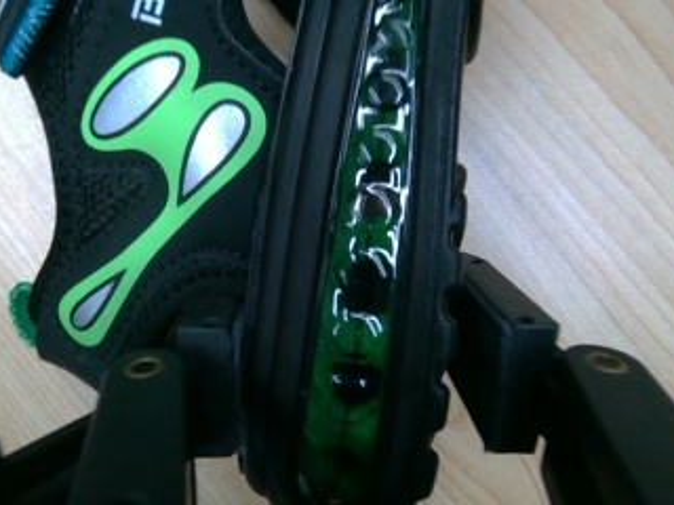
**Need to know the nearer one: the point at [643, 152] or the sole located at [357, 243].
1: the sole located at [357, 243]
2: the point at [643, 152]**
1: the sole located at [357, 243]

**Which is nearer in depth, the point at [590, 179] or the point at [569, 396]?
1: the point at [569, 396]
2: the point at [590, 179]**
1: the point at [569, 396]

**Report the depth value at the point at [226, 104].
1: 11 centimeters
2: 17 centimeters
3: 7 centimeters
4: 28 centimeters**
3: 7 centimeters

**Along the viewing direction, how far away is the point at [177, 83]?
1: 4 centimeters
2: 7 centimeters**
2: 7 centimeters

